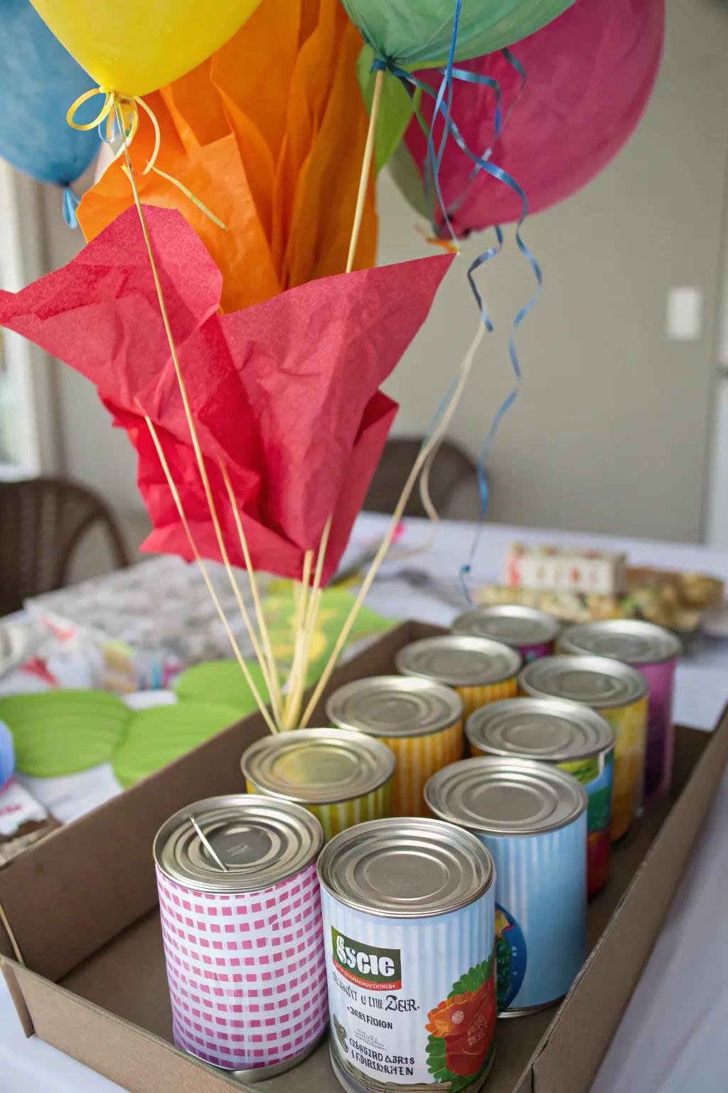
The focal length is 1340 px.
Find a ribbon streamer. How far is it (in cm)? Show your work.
Pixel: (129, 134)
Endpoints: (85, 92), (225, 225)
Span in the image = sqrt((225 - 85)^2 + (225 - 92)^2) = 193 px
Real span: about 9.0 cm
Depth = focal length * real span / span in the image = 1340 * 9.0 / 193 = 62.5 cm
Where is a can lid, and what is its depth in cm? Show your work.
Pixel: (405, 867)
Endpoints: (318, 867), (495, 871)
Span in the image = sqrt((495 - 318)^2 + (871 - 867)^2) = 177 px
Real span: about 7.8 cm
Depth = focal length * real span / span in the image = 1340 * 7.8 / 177 = 59.1 cm
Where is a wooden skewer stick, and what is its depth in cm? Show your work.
Pixel: (185, 395)
Endpoints: (116, 107), (269, 689)
Span in the image = sqrt((269 - 116)^2 + (689 - 107)^2) = 602 px
Real span: about 28.0 cm
Depth = focal length * real span / span in the image = 1340 * 28.0 / 602 = 62.3 cm
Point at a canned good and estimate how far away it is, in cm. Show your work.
Pixel: (244, 931)
Endpoints: (232, 795), (254, 1080)
Span in the image = sqrt((254 - 232)^2 + (1080 - 795)^2) = 286 px
Real span: about 12.6 cm
Depth = focal length * real span / span in the image = 1340 * 12.6 / 286 = 59.0 cm
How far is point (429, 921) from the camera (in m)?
0.543
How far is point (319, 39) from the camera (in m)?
0.668
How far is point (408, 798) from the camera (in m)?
0.714
